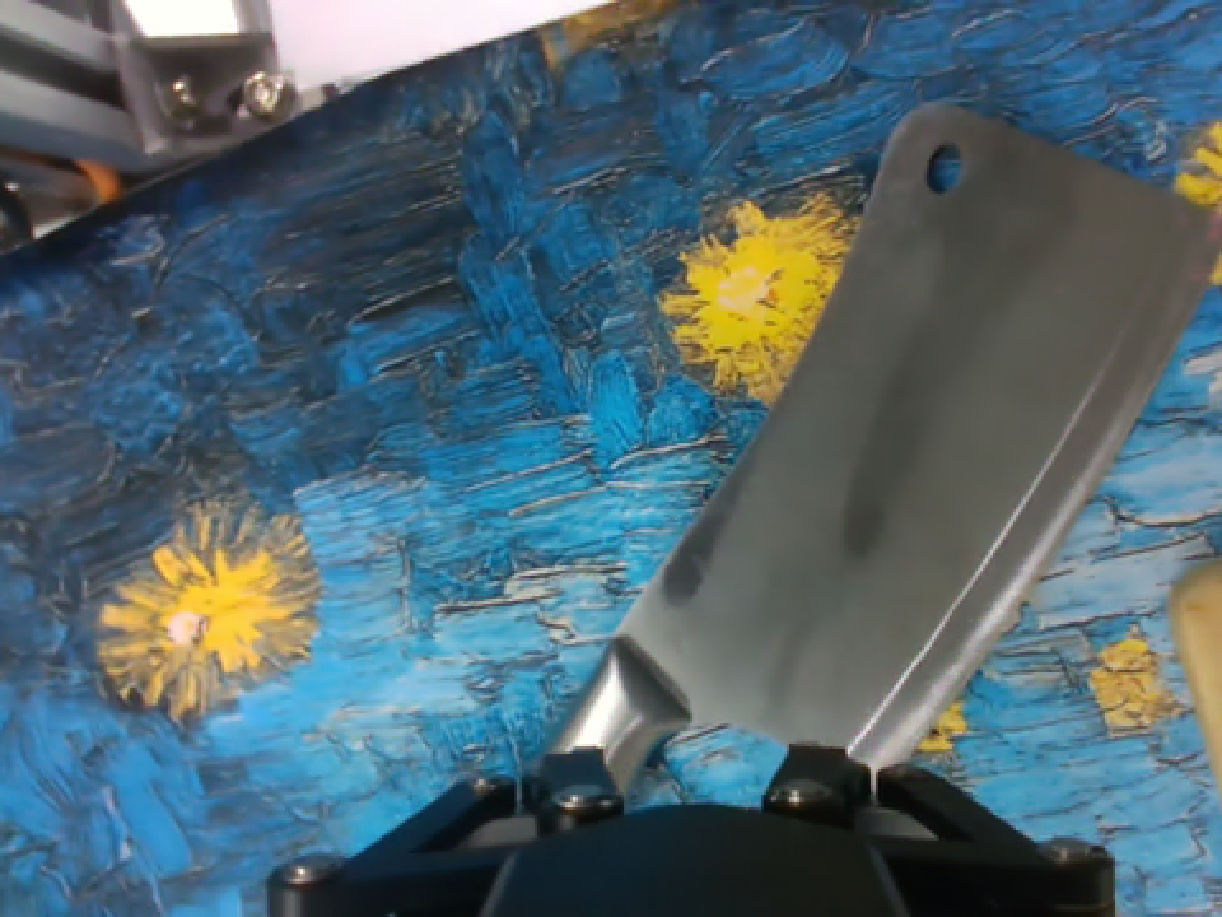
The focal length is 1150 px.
> Looking at the picture, what's the actual width of the blade, in cm? Leave out the unit.
7.9
> Report the depth value at the blade. Answer in cm. Leave out the unit.
29.5
> How long is the blade, in cm? Leave out the unit.
16.5
